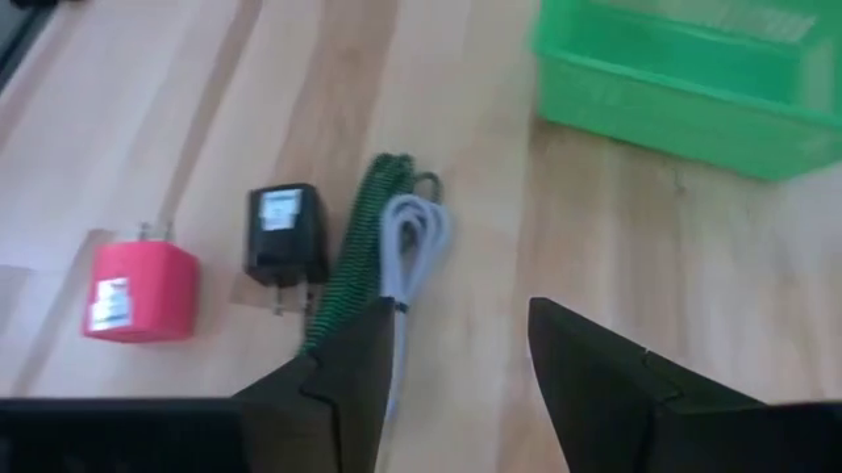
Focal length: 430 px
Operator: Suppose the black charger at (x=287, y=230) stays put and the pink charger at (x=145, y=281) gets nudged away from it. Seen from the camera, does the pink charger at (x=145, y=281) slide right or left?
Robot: left
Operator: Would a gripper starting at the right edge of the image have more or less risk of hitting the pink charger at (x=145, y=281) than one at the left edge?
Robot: less
